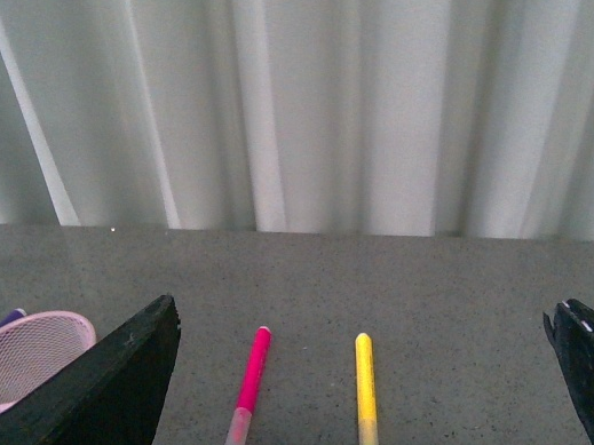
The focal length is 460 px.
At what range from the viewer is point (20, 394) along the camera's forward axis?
363 millimetres

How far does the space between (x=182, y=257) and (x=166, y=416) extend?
9.72 inches

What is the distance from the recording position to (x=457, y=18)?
1.603ft

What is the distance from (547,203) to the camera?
0.60 meters

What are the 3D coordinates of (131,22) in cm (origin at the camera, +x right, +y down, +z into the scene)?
(-18.3, -22.2, 50.5)

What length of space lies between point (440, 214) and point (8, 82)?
0.61m

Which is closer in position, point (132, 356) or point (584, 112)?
point (132, 356)

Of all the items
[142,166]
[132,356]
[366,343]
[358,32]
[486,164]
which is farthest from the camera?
[142,166]

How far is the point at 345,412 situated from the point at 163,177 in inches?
15.26

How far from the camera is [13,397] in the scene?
14.16 inches

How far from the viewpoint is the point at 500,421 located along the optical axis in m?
0.38

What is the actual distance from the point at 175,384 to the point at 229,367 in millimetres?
51

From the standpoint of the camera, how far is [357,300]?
528 mm

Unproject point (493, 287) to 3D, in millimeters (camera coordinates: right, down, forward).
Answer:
(238, 79, 539)

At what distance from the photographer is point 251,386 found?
0.42 m

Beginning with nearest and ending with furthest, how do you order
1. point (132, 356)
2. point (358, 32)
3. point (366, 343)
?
1. point (132, 356)
2. point (366, 343)
3. point (358, 32)

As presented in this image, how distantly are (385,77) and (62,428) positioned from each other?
0.53 m

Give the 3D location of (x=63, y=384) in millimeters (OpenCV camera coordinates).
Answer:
(-36, 25, 73)

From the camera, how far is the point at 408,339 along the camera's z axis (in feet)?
1.55

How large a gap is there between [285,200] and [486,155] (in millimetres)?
276

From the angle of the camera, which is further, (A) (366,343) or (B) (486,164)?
(B) (486,164)

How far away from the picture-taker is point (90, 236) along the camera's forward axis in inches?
26.75
